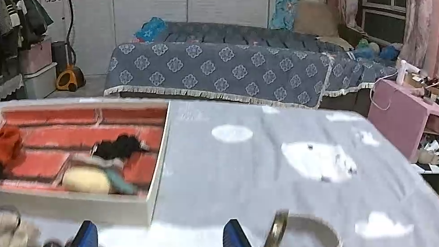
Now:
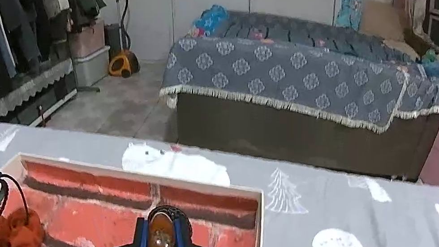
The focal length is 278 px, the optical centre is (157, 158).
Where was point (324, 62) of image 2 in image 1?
[250, 53]
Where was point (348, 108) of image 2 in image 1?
[277, 93]
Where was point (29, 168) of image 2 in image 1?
[7, 117]
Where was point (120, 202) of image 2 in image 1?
[75, 124]
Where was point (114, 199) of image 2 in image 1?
[70, 124]
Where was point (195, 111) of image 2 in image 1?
hidden
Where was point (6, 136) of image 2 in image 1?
out of view
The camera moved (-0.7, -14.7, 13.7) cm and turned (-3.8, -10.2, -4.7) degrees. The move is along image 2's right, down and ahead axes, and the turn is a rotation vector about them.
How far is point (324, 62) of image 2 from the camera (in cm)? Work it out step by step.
In image 1: (250, 53)
Lens distortion: too large to triangulate
Depth ≈ 108.3 cm
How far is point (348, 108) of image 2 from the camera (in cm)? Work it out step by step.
In image 1: (277, 93)
Lens distortion: too large to triangulate
Depth ≈ 114.7 cm
